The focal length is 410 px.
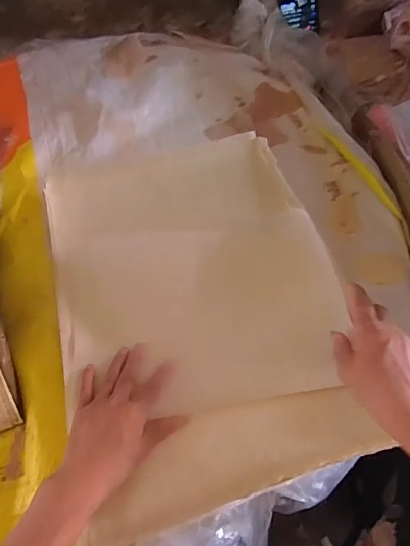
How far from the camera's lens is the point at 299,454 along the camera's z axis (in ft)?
1.337

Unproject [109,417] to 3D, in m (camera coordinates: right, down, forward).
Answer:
(-0.090, 0.137, 0.381)

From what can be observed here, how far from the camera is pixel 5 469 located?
42.4 cm

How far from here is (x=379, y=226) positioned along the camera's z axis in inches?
22.38

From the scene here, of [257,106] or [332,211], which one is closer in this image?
[332,211]

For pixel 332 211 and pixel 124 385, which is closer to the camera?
pixel 124 385

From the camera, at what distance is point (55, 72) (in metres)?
0.765

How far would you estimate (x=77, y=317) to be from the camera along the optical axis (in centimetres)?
48.9

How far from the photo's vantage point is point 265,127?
2.280ft

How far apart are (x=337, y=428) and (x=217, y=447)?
0.415 feet

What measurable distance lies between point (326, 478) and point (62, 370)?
0.323 m

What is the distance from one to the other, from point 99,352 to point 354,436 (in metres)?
0.291

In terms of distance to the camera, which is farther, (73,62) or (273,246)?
(73,62)

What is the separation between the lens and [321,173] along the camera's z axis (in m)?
0.653

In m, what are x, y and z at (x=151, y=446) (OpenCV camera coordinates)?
(-0.056, 0.180, 0.416)

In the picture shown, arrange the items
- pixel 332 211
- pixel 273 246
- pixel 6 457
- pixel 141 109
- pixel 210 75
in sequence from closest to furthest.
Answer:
pixel 6 457, pixel 273 246, pixel 332 211, pixel 141 109, pixel 210 75

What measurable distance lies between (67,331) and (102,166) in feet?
0.916

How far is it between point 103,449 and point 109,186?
15.09 inches

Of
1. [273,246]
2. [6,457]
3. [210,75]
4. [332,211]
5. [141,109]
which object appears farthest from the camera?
[210,75]

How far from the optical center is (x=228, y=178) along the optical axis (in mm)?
618

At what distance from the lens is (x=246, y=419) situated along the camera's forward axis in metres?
0.435

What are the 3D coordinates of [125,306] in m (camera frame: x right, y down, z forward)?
(-0.098, 0.042, 0.505)

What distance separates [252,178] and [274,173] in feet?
0.110
